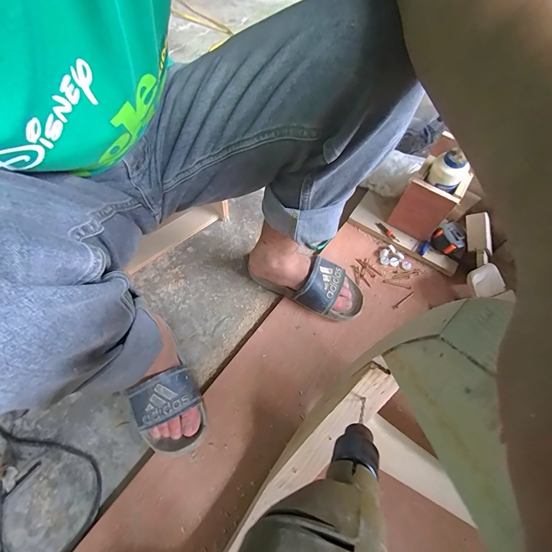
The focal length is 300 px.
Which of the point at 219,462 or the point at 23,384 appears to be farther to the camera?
the point at 219,462

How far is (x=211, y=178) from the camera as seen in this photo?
14.90 inches

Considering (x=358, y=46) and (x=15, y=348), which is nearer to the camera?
(x=15, y=348)

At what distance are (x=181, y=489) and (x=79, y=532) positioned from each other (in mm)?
150

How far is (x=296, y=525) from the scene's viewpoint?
0.579 ft

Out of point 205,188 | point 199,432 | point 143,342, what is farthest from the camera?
point 199,432

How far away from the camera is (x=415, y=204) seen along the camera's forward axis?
0.616 m

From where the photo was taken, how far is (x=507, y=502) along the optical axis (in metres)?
0.102

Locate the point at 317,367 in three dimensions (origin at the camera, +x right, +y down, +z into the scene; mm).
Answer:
(76, 169, 550)

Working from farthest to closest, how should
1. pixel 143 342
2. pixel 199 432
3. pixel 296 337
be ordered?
pixel 296 337 → pixel 199 432 → pixel 143 342

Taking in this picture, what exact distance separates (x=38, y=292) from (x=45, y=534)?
1.680 ft

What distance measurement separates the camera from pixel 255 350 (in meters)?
0.564

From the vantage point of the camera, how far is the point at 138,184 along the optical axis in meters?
0.402

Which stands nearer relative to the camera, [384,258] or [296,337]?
[296,337]

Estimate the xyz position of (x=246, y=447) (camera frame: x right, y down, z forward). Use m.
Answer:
(-0.047, 0.277, 0.479)

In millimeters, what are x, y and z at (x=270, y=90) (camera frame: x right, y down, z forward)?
(-5, -165, 265)

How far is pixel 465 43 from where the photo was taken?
0.435ft

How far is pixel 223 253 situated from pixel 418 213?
42.7 cm

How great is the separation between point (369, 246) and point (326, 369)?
0.313 m

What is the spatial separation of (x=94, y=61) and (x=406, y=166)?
68.1 cm

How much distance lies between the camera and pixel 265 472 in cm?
46.6

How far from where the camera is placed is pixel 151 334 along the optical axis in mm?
333

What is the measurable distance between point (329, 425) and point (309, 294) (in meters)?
0.253
